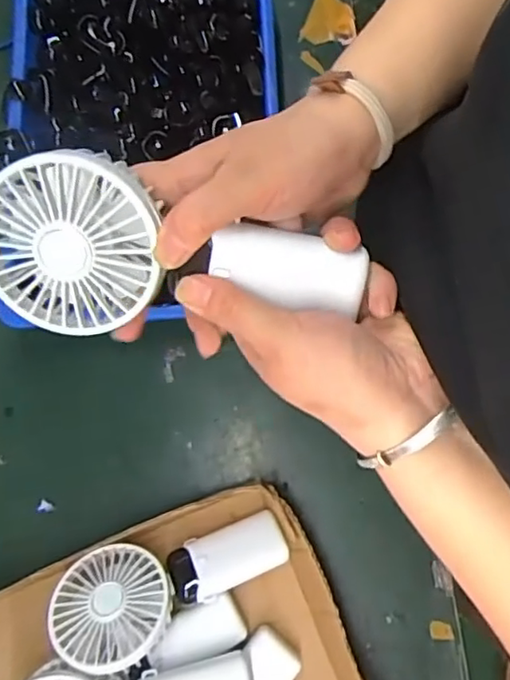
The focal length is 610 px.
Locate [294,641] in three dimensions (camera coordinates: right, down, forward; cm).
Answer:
(3.4, 25.0, 53.1)

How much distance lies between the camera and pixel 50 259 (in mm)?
288

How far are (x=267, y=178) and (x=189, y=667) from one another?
1.270 feet

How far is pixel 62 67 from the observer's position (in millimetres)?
563

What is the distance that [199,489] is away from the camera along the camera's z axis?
558mm

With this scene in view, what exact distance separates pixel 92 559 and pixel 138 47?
1.516 ft

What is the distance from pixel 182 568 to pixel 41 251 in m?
0.325

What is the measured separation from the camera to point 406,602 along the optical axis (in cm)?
54.1

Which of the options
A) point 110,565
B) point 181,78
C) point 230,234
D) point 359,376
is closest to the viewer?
point 359,376

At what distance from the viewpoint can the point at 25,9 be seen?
565 mm

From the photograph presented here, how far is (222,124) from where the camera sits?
0.530m

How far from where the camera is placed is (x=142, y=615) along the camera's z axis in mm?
479

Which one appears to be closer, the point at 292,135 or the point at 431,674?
the point at 292,135

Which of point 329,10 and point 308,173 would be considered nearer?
point 308,173

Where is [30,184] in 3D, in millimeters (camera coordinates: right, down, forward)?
(-103, -72, 280)

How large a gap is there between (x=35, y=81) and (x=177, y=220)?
0.378 m

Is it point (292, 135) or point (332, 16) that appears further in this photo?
point (332, 16)

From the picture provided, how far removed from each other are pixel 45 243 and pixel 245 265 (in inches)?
3.68

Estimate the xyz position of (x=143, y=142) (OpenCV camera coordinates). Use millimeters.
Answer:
(-102, -180, 543)

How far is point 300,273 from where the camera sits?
0.294 meters

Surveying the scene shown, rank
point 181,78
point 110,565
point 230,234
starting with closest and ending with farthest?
point 230,234 < point 110,565 < point 181,78

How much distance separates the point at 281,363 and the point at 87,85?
0.429 meters

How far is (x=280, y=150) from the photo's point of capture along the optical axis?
271 millimetres
